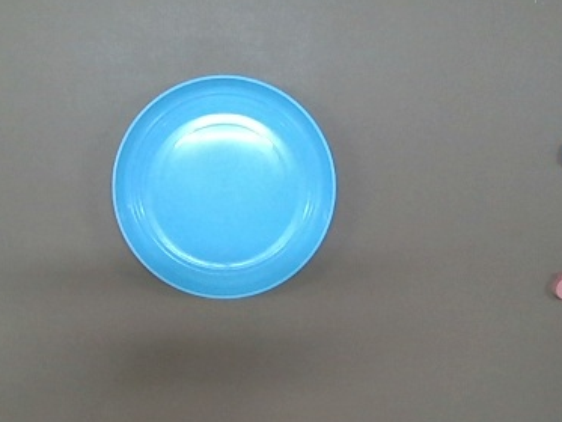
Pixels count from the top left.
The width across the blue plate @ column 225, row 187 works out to 19.7 centimetres.
